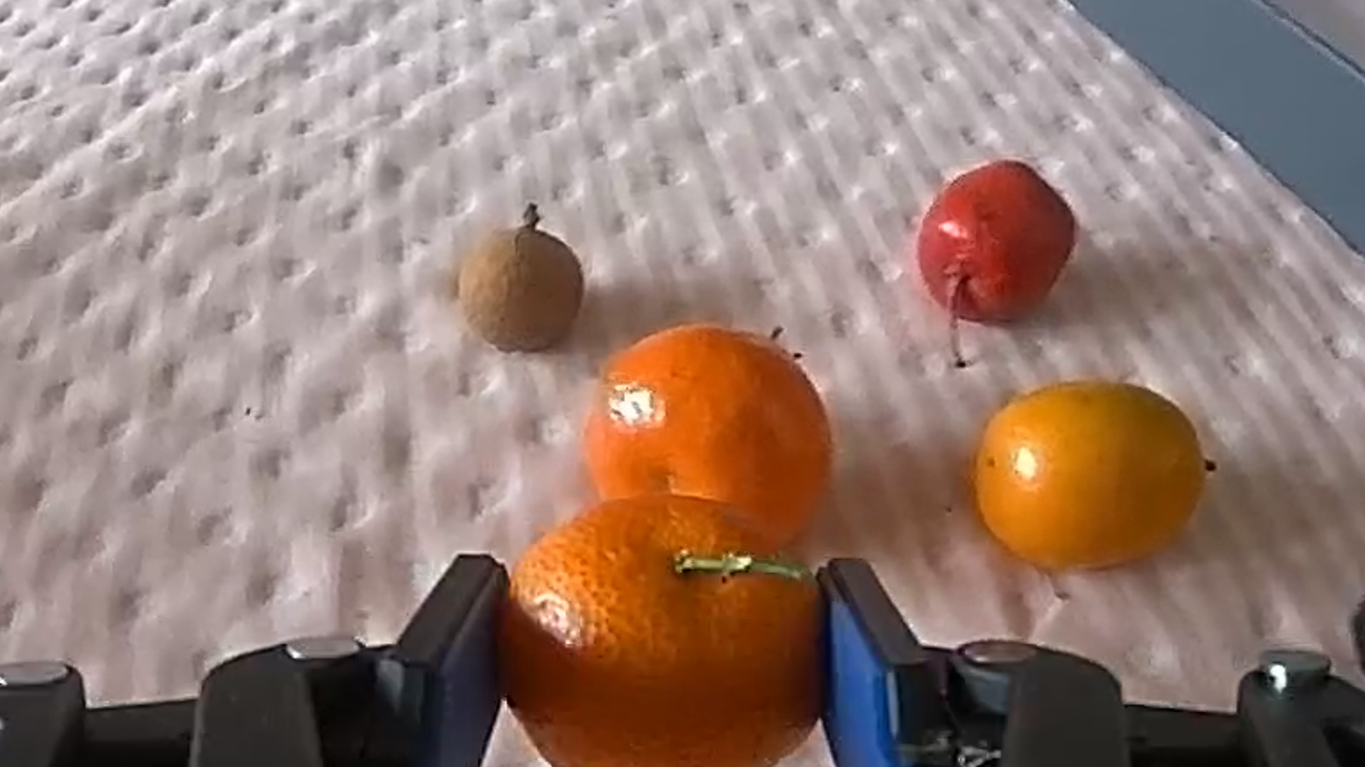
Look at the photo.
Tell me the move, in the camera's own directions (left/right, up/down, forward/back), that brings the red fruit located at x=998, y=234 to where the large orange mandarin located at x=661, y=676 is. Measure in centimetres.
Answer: 6.6 centimetres left, 5.1 centimetres down, 11.8 centimetres back
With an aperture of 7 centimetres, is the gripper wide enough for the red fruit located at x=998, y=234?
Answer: yes
